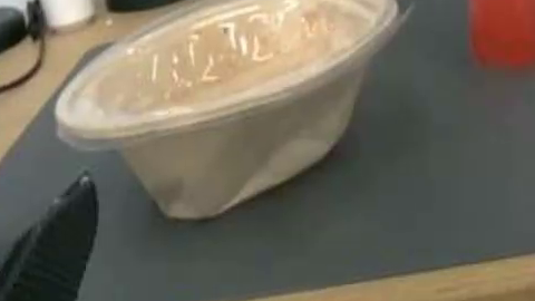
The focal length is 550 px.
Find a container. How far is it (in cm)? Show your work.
Pixel: (234, 57)
Edges: (197, 5), (284, 180)
Size in pixels = √((284 − 197)² + (180 − 5)²) = 195 px
Real size ≈ 12.7 cm
Distance = focal length × real size / size in pixels = 550 × 12.7 / 195 = 35.8 cm
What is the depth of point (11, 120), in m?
0.504
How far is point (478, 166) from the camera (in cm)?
32.0
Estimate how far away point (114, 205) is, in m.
0.351
